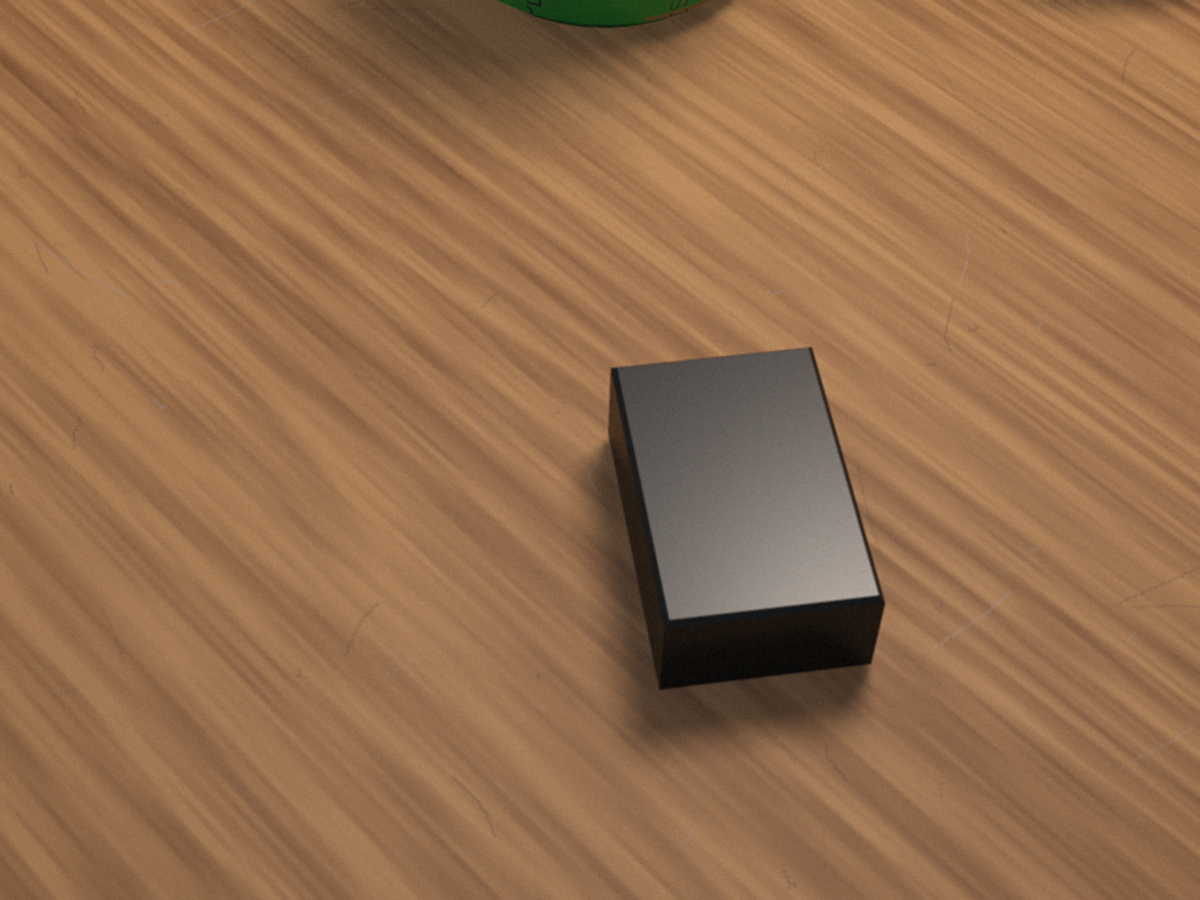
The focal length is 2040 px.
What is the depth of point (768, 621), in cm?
34.9
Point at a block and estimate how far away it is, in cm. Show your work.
Location: (741, 519)
Edge pixels: (714, 357), (777, 675)
Size in the image = √((777 - 714)² + (675 - 357)²) = 324 px
Real size ≈ 6.1 cm
Distance = focal length · real size / size in the image = 2040 · 6.1 / 324 = 38.4 cm
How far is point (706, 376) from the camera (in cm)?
38.0
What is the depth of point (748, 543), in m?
0.356
